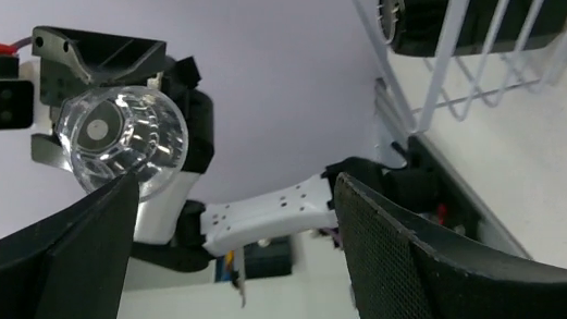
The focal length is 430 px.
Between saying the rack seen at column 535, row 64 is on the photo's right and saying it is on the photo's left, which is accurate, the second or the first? the first
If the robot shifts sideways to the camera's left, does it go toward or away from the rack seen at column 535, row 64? away from
